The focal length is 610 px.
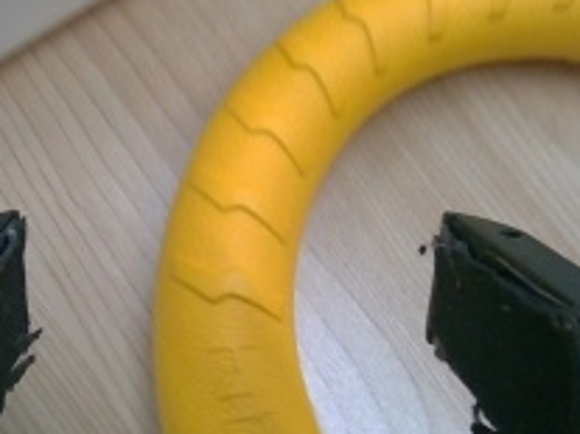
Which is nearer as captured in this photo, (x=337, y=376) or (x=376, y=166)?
(x=337, y=376)

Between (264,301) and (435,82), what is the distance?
5.02 inches

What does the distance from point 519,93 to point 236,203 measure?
0.451 feet

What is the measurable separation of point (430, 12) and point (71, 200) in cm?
13.6

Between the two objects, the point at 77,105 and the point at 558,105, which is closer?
the point at 77,105

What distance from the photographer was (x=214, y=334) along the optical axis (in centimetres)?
16.0

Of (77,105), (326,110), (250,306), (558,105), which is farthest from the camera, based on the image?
(558,105)

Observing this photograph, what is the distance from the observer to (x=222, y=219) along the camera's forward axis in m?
0.171

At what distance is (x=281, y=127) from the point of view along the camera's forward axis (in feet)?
0.603

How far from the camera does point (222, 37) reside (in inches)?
9.44

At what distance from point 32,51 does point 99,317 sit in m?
0.108

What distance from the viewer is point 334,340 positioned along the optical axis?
0.210 meters

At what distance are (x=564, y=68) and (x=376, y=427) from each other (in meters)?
0.159

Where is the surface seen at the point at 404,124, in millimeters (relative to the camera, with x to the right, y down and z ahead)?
(41, -35, 241)

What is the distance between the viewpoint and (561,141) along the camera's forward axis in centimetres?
25.0

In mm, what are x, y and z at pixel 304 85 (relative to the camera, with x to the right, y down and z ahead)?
(3, -40, 190)

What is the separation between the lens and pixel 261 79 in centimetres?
19.0

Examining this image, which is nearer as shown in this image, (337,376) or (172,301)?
(172,301)

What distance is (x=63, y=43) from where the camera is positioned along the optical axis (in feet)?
0.742

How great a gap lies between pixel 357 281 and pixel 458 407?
0.167 ft

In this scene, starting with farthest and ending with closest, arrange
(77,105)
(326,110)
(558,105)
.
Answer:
1. (558,105)
2. (77,105)
3. (326,110)

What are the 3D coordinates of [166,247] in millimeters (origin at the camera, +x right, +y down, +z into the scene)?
(-36, 9, 175)

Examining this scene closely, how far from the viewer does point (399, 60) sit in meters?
0.206
